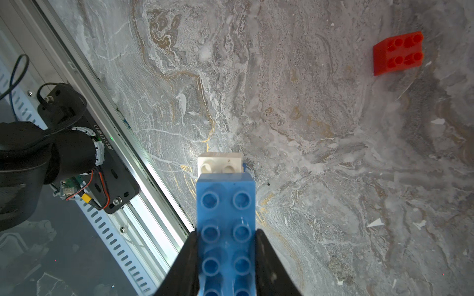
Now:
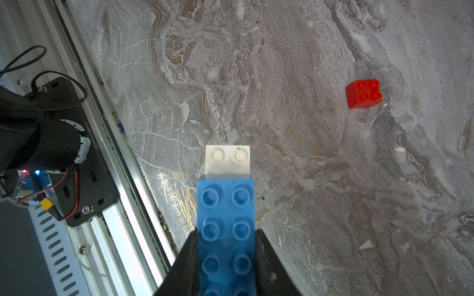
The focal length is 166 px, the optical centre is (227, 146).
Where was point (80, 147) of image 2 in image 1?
[96, 151]
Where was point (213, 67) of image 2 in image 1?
[205, 45]
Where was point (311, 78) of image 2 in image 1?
[326, 40]
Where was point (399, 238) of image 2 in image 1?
[415, 216]
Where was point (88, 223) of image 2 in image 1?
[121, 210]
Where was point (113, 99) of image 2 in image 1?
[112, 98]
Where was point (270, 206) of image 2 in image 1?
[276, 191]
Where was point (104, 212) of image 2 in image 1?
[130, 200]
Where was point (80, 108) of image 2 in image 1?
[87, 112]
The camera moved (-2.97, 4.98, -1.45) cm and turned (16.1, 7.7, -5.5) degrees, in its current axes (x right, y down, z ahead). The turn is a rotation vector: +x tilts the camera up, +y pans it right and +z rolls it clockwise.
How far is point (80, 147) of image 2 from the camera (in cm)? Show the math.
Same point in image 1: (96, 151)
Lens distortion: small
Corrected for the turn = (96, 151) rotated by (-16.1, -7.7, 5.5) degrees = (46, 187)
Parallax in y = 187 - 147 = 40 px
Pixels from centre = 187 - 146 = 41 px
Depth = (focal length × move down - pixels from centre × move ahead) / parallax = (166 × 4.98 - 41 × (-1.45)) / 40 = (826.68 - (-59.45)) / 40 = 886.13 / 40 = 22.2 cm
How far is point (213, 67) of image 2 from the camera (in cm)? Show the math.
Same point in image 1: (205, 45)
Lens distortion: small, but non-square pixels can throw off triangulation
Depth by eye ≈ 25.6 cm
